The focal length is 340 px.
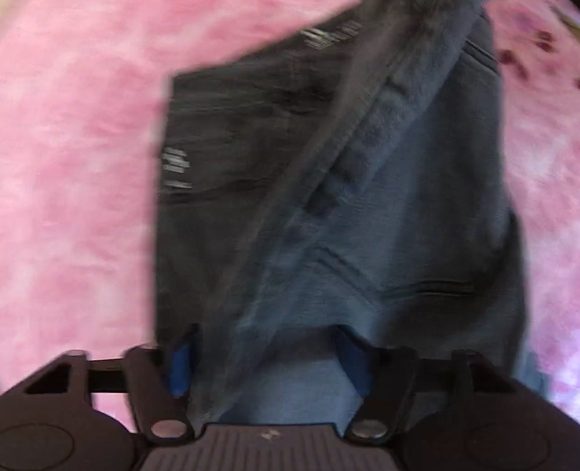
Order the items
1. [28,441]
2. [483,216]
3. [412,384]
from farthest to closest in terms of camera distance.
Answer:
[483,216] → [412,384] → [28,441]

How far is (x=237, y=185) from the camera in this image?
19.7cm

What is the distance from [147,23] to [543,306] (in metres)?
0.441

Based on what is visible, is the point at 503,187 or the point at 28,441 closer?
the point at 28,441

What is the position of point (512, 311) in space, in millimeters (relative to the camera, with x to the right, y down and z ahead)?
(124, 40, 156)

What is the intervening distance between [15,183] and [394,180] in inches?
17.22

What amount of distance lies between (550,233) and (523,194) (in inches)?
1.22

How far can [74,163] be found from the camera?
294 millimetres

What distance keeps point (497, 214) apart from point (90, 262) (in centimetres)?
31.4

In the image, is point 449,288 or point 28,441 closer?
point 28,441

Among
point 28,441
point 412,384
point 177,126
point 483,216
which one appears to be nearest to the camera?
point 28,441

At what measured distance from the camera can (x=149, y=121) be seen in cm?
26.5

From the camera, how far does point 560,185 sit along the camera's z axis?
6.63 inches

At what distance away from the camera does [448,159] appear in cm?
16.9

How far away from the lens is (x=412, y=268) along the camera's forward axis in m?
0.168

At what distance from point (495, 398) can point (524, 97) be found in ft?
0.704

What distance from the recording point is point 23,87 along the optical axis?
0.370 m

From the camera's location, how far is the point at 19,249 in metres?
0.305

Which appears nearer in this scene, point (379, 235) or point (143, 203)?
point (379, 235)

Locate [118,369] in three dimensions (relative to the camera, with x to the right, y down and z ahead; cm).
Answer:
(-4.8, 3.8, 8.2)

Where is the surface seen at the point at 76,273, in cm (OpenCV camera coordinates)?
(-19.8, 3.2, 27.0)

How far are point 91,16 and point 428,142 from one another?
18.70 inches

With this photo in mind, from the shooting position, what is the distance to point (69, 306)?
268mm
